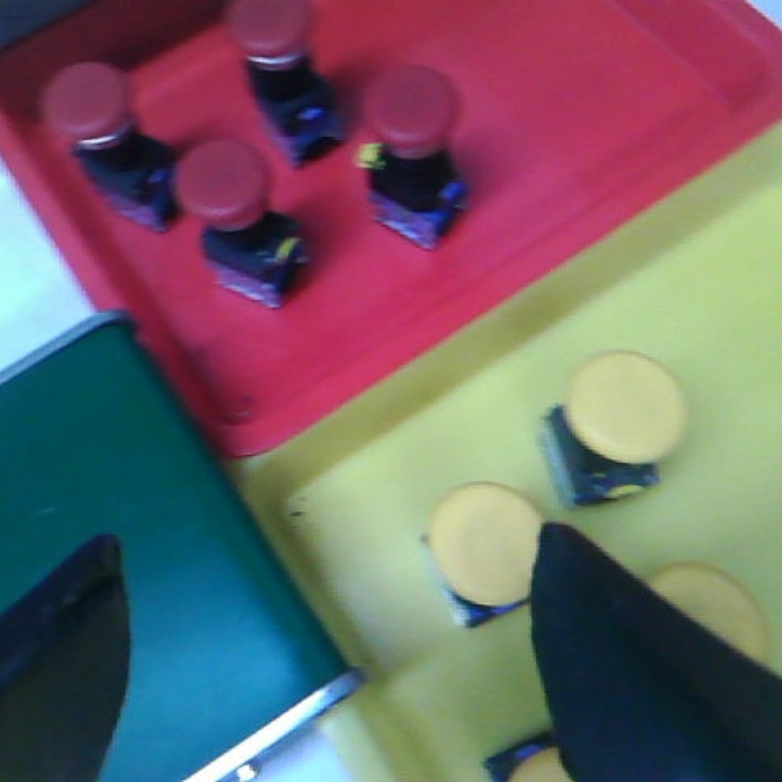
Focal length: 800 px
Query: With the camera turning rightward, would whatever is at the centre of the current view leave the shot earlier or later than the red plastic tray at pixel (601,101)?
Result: earlier
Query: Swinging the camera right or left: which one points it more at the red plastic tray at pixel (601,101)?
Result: right
